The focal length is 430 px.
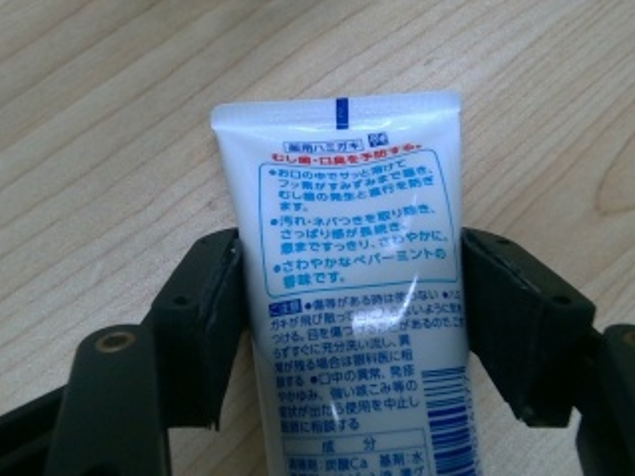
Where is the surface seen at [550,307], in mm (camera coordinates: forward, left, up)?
(66, -35, -10)

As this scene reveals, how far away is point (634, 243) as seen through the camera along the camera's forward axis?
115mm

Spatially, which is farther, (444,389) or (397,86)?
(397,86)

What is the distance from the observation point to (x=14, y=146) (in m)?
0.11

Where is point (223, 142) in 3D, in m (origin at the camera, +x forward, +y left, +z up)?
(0.105, 0.023, 0.023)

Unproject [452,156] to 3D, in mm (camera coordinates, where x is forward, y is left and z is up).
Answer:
(92, -28, 17)

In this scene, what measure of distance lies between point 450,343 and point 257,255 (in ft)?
0.13

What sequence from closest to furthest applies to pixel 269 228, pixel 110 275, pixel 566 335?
pixel 566 335 → pixel 269 228 → pixel 110 275

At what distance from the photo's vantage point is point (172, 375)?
0.221ft

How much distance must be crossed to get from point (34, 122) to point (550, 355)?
0.426 feet

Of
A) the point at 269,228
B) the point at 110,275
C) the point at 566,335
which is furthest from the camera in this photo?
the point at 110,275

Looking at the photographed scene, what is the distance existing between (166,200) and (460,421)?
0.09m

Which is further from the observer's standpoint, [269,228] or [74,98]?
[74,98]

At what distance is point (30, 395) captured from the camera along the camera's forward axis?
104 millimetres

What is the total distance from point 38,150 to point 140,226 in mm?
35

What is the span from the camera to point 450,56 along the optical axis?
119mm

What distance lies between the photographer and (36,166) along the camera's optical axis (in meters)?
0.11

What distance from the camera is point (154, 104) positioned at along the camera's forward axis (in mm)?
114

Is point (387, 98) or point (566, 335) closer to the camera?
point (566, 335)

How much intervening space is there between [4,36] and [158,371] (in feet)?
0.37

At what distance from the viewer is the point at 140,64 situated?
0.12m

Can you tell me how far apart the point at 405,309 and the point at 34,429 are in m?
0.06

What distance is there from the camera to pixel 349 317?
0.09 metres
